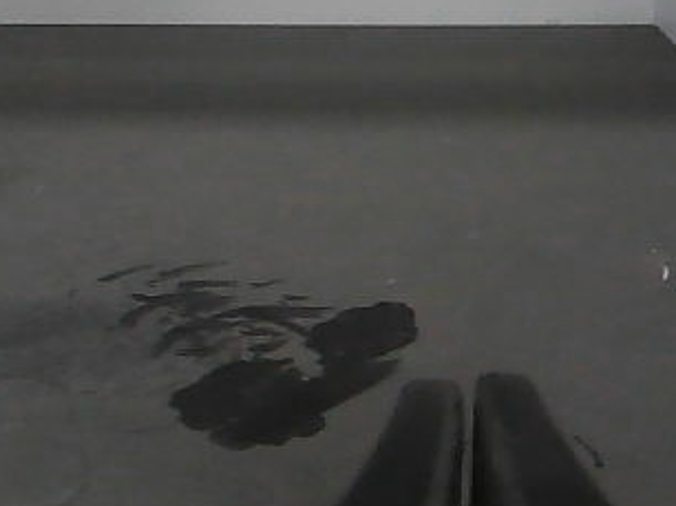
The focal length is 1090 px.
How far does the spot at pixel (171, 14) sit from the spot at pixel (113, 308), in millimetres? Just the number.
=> 579
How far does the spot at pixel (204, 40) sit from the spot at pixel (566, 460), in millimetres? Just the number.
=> 830
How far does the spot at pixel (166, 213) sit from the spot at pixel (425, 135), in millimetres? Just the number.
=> 173
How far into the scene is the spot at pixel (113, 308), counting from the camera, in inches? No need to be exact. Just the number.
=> 17
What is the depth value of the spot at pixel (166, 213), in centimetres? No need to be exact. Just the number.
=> 53
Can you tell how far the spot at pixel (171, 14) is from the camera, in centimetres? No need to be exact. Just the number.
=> 97
